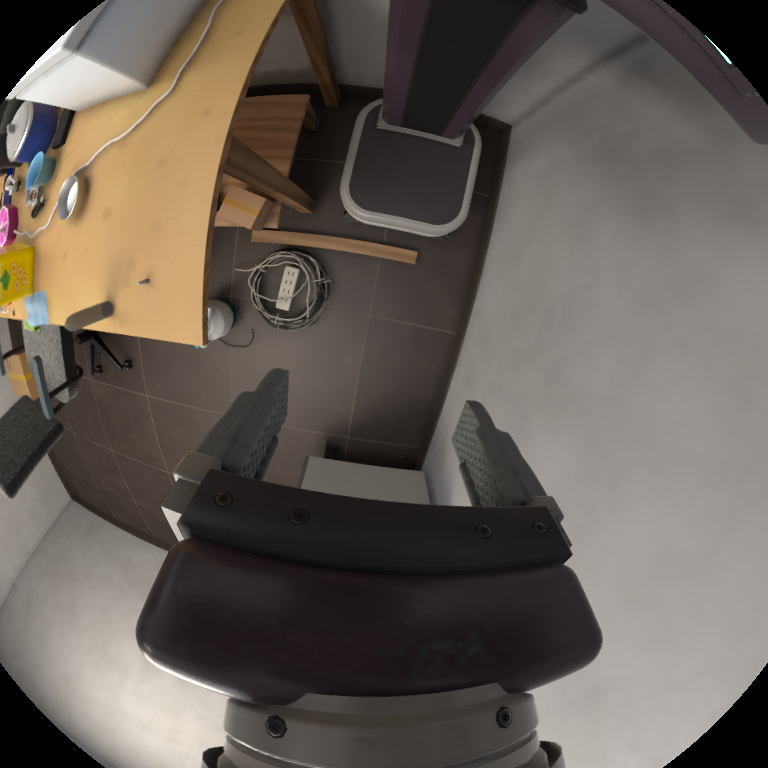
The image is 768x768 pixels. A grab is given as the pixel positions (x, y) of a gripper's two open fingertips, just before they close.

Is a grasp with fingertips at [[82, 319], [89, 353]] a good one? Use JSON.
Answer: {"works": false, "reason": "finger_hits_object"}

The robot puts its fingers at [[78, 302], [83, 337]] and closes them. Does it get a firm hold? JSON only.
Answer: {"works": true}

